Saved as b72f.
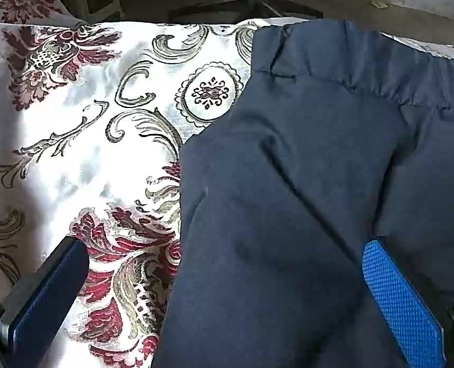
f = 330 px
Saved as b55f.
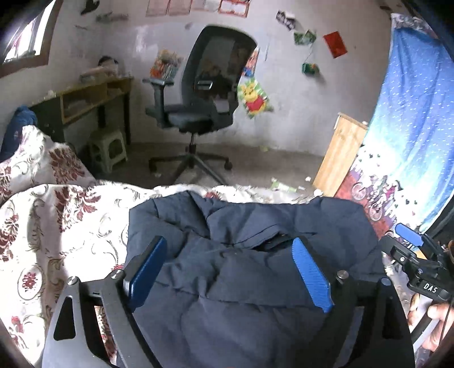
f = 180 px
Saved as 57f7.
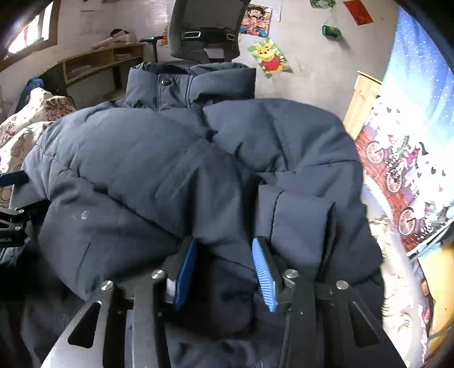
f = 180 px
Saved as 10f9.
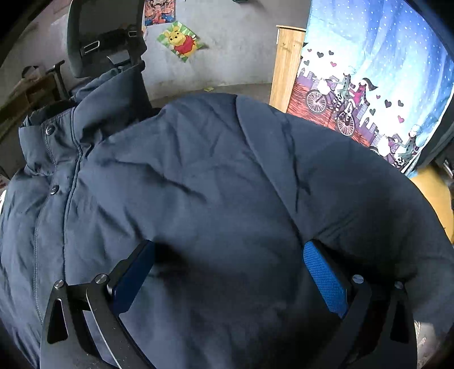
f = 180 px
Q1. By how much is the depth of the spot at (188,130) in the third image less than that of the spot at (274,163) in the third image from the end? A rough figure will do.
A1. 1572 millimetres

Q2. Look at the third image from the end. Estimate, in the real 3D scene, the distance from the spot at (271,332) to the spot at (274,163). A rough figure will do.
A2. around 1682 millimetres

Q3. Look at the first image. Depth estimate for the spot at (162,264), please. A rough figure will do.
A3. around 204 millimetres

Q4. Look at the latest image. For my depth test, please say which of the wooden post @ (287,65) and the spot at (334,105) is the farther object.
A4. the wooden post @ (287,65)

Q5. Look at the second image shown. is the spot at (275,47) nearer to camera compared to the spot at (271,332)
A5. nope

